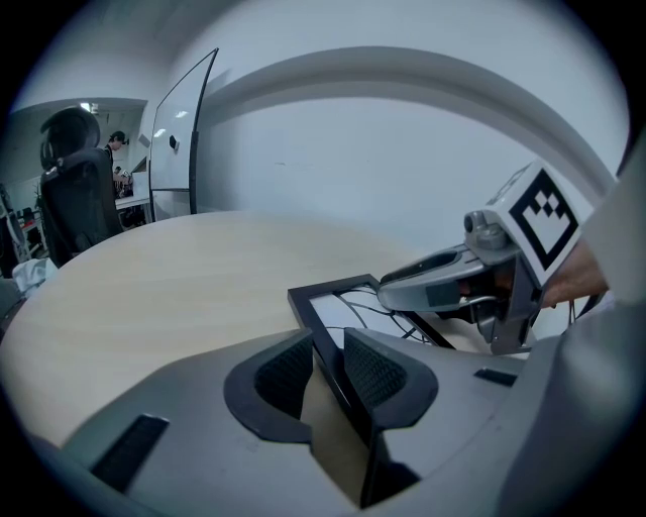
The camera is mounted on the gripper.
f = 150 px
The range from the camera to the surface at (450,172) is 45.9 cm.
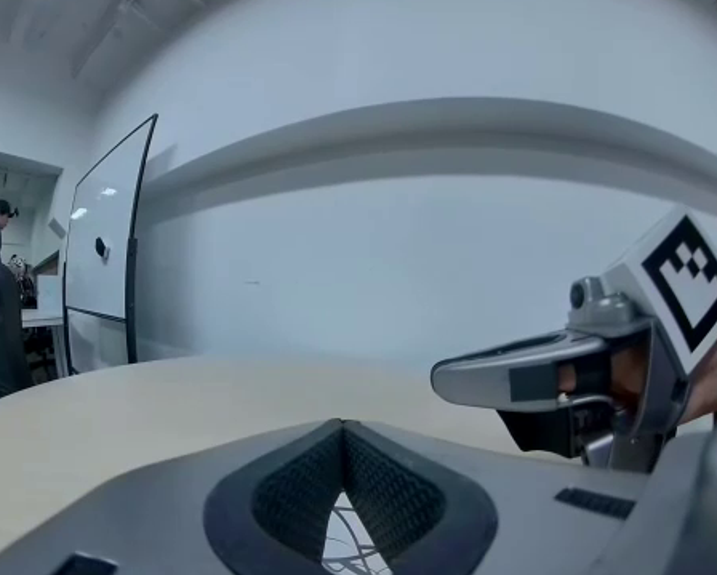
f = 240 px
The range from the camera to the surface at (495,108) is 56.0 cm.
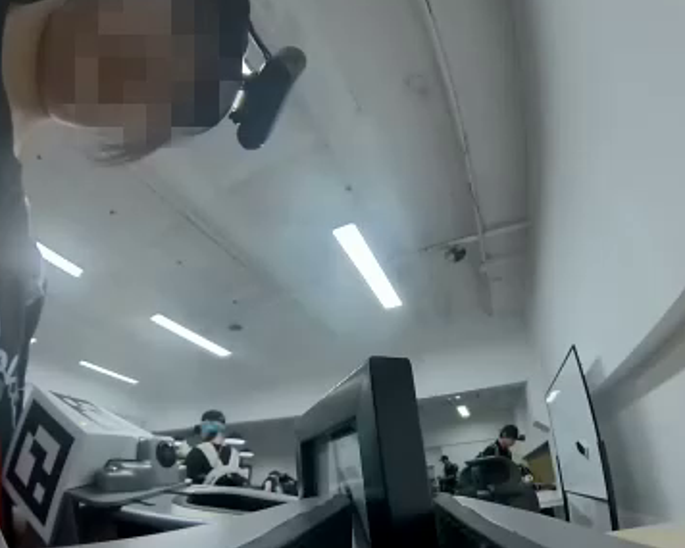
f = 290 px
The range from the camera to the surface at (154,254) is 345.7 cm.
